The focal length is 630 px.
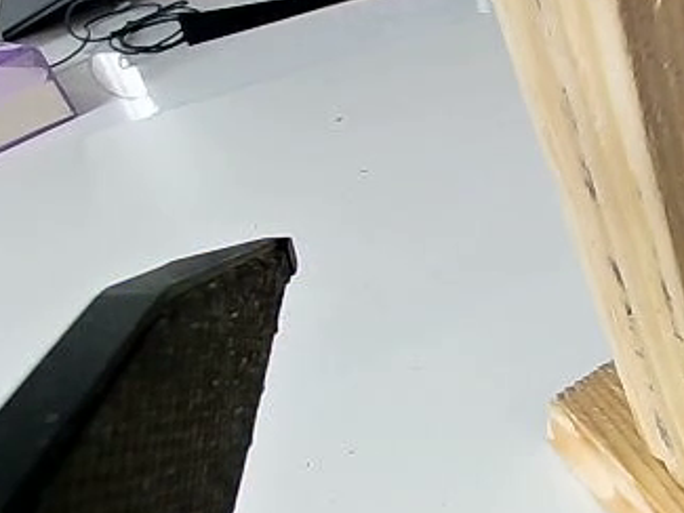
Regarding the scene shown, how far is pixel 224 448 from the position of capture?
0.276 ft

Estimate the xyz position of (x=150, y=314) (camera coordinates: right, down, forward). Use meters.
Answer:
(-0.019, 0.006, 0.072)

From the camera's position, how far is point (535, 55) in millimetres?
122

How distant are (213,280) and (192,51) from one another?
0.645 metres

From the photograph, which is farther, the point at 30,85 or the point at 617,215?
the point at 30,85

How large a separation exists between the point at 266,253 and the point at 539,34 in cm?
6.7

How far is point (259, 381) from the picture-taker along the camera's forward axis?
9.6cm

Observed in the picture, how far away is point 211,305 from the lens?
81 millimetres

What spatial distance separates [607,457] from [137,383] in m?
0.175

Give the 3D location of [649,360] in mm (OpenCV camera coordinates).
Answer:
(79, 28, 156)

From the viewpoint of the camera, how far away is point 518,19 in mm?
119

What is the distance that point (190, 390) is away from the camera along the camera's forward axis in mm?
76

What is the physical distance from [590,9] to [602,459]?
0.504 feet

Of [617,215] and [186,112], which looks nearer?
[617,215]

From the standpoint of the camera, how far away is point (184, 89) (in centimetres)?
60.6

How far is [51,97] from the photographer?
578 millimetres

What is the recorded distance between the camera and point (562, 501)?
219 millimetres

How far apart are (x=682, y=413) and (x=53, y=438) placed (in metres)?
0.150

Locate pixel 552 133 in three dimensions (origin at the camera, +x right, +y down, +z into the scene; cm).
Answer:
(4.6, -2.7, 13.3)

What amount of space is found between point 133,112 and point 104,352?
1.843 feet
